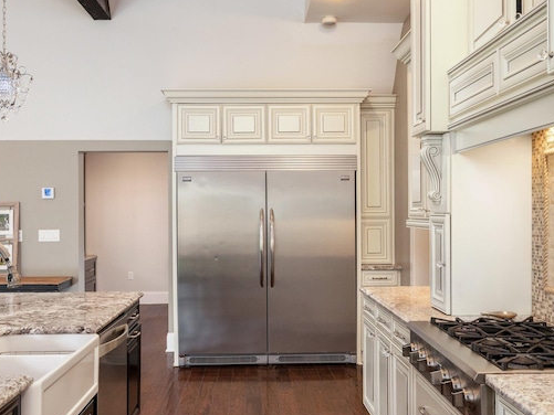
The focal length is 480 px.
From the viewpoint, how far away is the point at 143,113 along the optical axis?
15.7ft

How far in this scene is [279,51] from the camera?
185 inches

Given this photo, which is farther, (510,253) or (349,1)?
(349,1)

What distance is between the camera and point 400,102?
4619mm

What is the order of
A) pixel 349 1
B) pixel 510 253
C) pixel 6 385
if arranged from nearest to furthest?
pixel 6 385 < pixel 510 253 < pixel 349 1

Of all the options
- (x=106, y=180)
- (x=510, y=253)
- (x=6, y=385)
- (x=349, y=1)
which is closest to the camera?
(x=6, y=385)

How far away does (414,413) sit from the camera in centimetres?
224

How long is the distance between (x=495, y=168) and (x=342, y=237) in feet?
6.72

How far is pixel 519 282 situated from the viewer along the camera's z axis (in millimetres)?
2456

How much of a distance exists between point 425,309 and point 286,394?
5.25 ft

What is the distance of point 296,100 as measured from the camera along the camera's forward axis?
14.5 ft

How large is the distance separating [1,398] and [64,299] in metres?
1.66

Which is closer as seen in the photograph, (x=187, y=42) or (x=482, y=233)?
(x=482, y=233)

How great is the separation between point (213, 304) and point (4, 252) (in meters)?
2.48

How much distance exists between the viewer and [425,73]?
2.56 m

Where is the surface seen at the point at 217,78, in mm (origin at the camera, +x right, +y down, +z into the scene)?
(-594, -1278, 4740)

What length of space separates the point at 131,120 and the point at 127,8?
1.05 m

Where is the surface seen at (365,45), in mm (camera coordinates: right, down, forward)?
(868, -1591, 4731)

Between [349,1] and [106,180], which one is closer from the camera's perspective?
[349,1]

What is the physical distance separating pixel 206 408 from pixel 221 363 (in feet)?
3.07

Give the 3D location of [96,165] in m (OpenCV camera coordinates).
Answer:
(-2.74, -0.65, 7.19)

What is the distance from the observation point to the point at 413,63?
2.75 metres

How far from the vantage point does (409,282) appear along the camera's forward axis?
14.3 feet
